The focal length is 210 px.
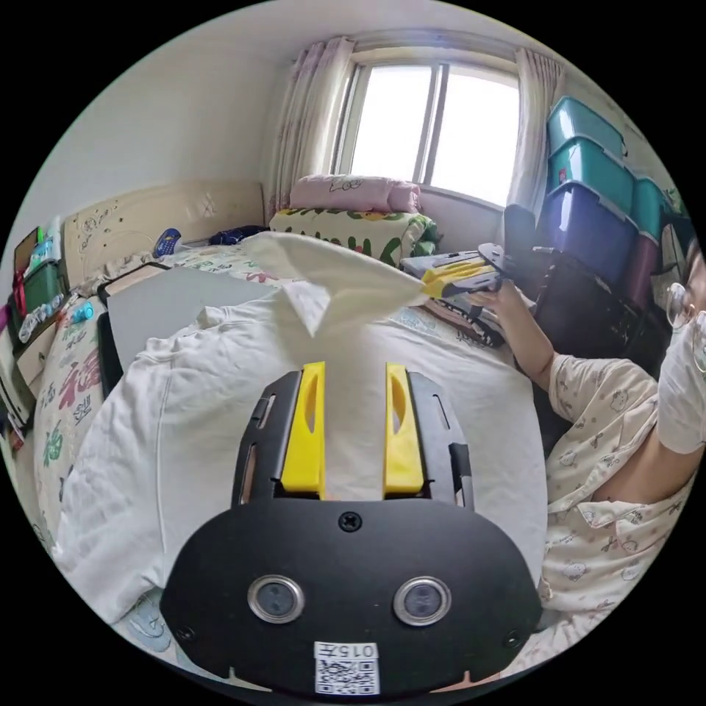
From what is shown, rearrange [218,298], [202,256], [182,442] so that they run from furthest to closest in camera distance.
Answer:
[202,256], [218,298], [182,442]

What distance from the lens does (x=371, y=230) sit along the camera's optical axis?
1.159 metres

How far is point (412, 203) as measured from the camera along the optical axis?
1158 millimetres

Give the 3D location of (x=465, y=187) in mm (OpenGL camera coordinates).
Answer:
(1076, 1689, -1434)

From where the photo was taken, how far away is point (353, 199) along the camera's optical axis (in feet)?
4.024

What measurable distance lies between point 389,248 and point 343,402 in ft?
3.632

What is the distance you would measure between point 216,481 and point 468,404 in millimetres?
476

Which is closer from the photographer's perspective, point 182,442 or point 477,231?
point 182,442

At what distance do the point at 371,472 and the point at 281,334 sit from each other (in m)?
0.386

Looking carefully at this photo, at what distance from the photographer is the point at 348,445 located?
29.9 cm

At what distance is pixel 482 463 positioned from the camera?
0.953ft

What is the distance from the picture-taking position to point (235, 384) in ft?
1.161

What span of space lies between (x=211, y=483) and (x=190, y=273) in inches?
50.05

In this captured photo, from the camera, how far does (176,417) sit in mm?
269

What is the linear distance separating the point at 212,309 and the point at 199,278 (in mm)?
606

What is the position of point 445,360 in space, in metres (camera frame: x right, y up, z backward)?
(0.232, -0.004, -0.512)

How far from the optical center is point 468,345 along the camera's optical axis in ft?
2.137

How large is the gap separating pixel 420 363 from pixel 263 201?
3.291 metres

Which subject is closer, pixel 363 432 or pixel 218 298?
pixel 363 432

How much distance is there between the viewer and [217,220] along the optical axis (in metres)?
1.888

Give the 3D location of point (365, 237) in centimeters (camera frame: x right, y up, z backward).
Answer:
(5.7, 77.9, -118.2)

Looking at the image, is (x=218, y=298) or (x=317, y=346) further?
(x=218, y=298)

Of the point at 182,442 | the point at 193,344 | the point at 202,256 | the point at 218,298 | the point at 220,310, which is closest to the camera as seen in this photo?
the point at 182,442
